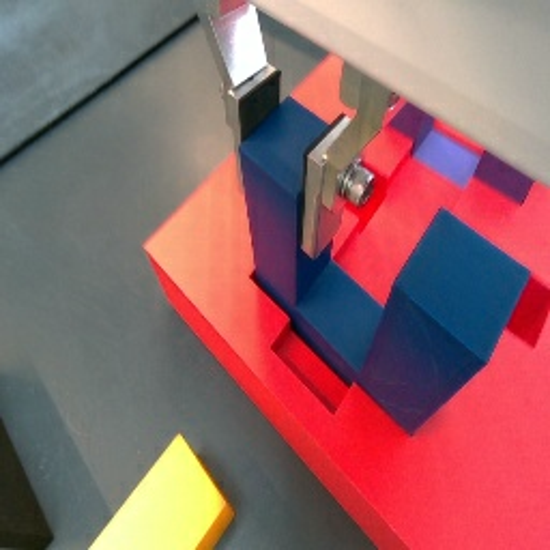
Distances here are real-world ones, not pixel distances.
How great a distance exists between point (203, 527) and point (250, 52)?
0.520ft

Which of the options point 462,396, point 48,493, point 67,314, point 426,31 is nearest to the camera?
point 426,31

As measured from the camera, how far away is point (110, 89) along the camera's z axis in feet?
1.22

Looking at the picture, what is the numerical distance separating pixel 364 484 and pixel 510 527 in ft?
0.19

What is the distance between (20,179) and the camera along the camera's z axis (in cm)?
32.0

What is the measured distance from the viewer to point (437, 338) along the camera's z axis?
104 mm

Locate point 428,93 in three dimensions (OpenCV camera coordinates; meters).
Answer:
(0.033, -0.028, 0.069)

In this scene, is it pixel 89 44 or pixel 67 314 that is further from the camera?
pixel 89 44

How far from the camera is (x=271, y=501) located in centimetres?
19.4

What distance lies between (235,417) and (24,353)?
0.16 m

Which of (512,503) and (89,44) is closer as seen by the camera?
(512,503)

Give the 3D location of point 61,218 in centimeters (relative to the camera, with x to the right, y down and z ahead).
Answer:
(-18.5, -3.8, 29.6)

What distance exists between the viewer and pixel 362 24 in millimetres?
73

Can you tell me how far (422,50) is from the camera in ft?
0.22

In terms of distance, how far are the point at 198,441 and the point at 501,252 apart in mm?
178

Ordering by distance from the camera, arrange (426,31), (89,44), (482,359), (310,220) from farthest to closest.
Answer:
(89,44), (310,220), (482,359), (426,31)

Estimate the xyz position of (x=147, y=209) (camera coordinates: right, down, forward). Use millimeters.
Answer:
(-107, -43, 294)

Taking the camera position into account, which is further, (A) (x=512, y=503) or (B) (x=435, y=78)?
(A) (x=512, y=503)

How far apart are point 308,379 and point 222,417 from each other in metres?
0.07

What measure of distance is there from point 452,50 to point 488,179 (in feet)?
0.60

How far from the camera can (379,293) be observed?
19.6 cm

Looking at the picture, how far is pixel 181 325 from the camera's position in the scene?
9.64 inches

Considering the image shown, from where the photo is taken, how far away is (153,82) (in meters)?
0.37
